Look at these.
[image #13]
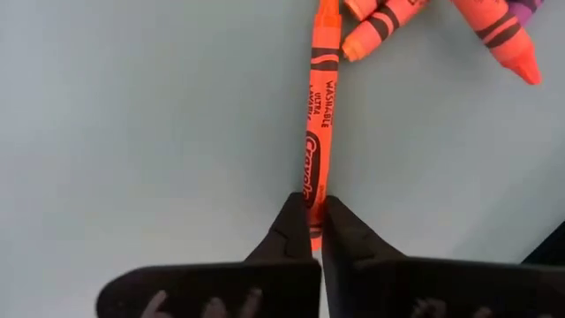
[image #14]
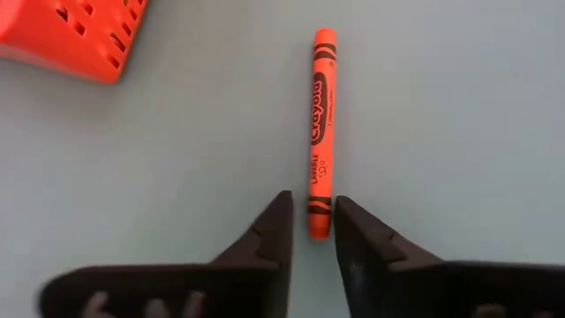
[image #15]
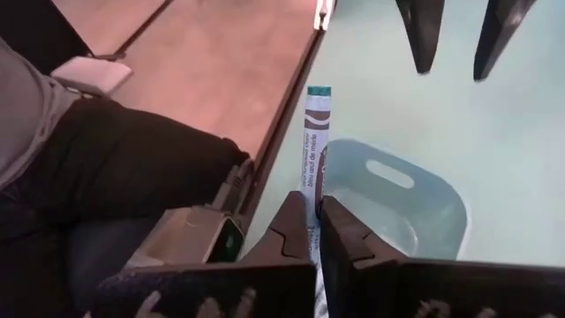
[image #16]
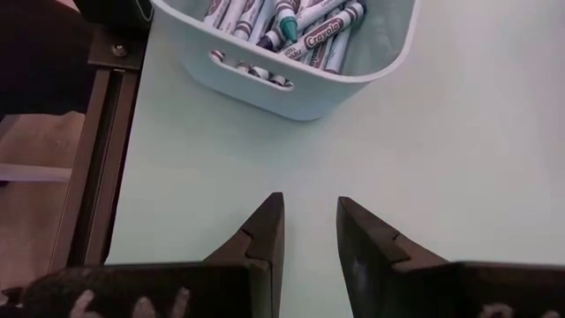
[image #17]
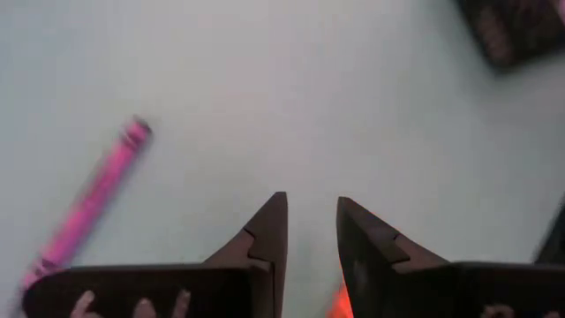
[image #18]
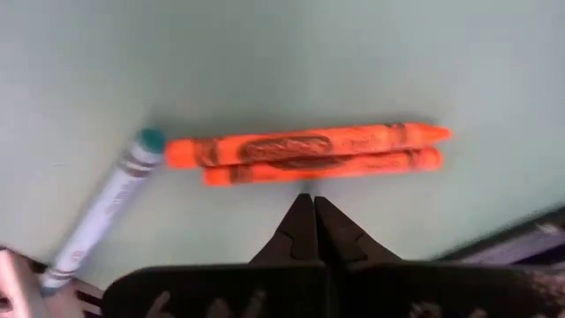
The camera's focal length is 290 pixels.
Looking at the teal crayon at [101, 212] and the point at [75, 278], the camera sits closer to the teal crayon at [101, 212].
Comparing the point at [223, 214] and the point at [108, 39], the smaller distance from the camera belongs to the point at [108, 39].
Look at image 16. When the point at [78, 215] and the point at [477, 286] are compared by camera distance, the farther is the point at [78, 215].
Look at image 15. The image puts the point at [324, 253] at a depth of 8.6 centimeters.
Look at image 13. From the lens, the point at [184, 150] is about 10.1 centimeters away.
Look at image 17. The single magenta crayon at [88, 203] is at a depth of 12.7 centimeters.
